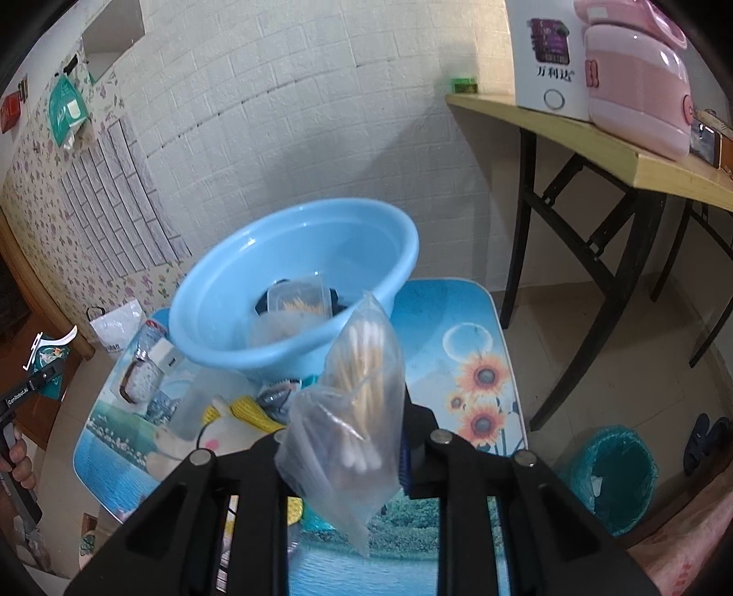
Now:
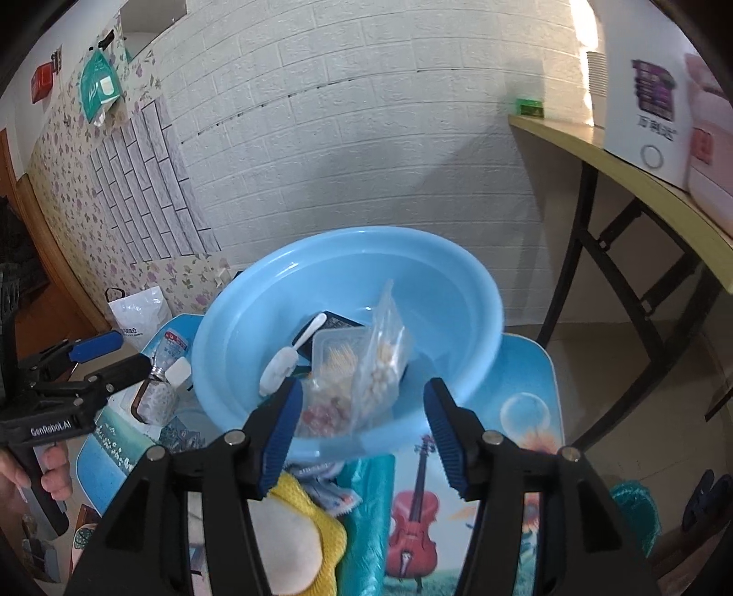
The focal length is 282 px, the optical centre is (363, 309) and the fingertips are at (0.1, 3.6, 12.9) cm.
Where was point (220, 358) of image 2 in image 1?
[193, 319]
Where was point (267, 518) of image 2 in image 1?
[228, 433]
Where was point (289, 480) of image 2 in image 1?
[250, 403]
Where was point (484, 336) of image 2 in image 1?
[401, 259]
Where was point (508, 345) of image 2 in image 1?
[448, 287]
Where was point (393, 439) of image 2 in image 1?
[326, 333]
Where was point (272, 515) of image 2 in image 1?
[232, 430]
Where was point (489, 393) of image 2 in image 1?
[431, 326]
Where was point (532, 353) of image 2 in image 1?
[472, 291]
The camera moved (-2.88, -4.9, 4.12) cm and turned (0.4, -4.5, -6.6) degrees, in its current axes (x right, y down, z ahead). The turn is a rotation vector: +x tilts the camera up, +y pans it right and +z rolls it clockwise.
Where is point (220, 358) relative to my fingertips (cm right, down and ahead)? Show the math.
Same point in image 1: (193, 319)
Lens distortion: too large to triangulate
Depth by eye ≈ 21.7 cm
Right of the camera ≈ -12.3 cm
Down from the camera ≈ 4.2 cm
Offset = (right, down, depth) - fingertips = (-12.3, 4.2, 21.7) - (0.1, 3.6, 12.9) = (-12.4, 0.6, 8.8) cm
Between the fingers? no
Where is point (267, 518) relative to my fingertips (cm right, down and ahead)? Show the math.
Same point in image 1: (228, 433)
Lens distortion: too large to triangulate
Depth by eye ≈ 12.8 cm
Right of the camera ≈ -5.8 cm
Down from the camera ≈ 12.6 cm
Offset = (right, down, depth) - fingertips = (-5.8, 12.6, 12.8) - (0.1, 3.6, 12.9) = (-5.9, 9.0, -0.1) cm
Between the fingers? no
